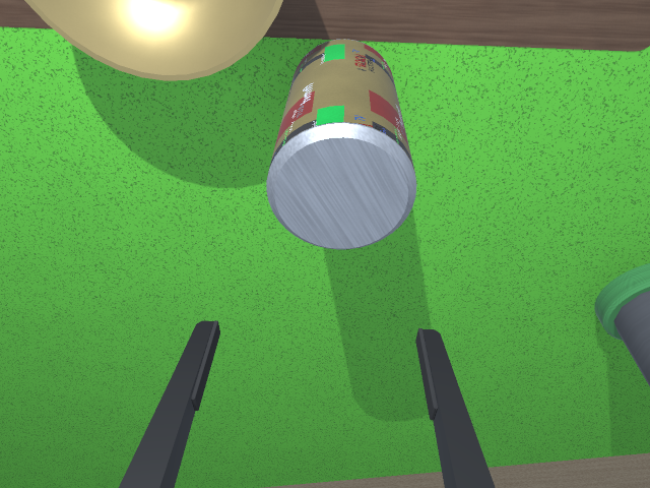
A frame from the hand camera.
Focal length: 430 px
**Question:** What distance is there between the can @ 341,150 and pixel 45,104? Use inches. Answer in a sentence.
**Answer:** Between the can @ 341,150 and pixel 45,104, the distance is 9.4 in.

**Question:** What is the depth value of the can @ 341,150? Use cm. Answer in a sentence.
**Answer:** The depth of the can @ 341,150 is 17.1 cm.

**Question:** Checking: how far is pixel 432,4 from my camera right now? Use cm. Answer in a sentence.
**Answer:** The distance between the lens and pixel 432,4 is 24.5 cm.

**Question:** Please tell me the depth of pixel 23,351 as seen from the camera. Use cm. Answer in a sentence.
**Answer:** The camera sees pixel 23,351 at a depth of 48.7 cm.

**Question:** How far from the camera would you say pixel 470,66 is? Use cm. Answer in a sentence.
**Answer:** Pixel 470,66 lies at roughly 26.6 cm from the camera.

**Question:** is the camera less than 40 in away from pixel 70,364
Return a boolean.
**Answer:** true

